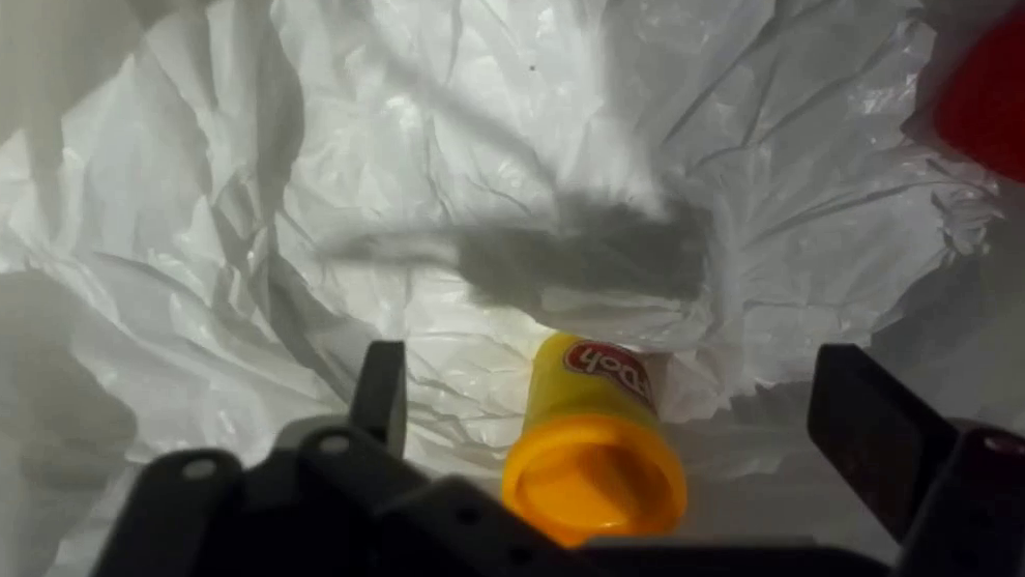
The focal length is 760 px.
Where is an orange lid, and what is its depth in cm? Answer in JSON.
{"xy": [591, 479], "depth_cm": 21.5}
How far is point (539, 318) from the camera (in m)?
0.24
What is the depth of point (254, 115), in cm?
20.2
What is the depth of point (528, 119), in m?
0.21
